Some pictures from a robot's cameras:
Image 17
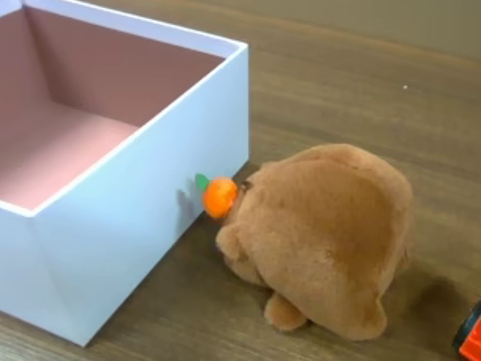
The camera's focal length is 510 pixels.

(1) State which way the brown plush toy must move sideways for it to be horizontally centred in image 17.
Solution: Left
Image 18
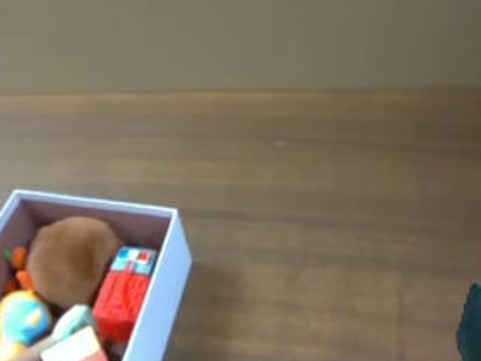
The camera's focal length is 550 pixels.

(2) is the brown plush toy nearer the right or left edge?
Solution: Left
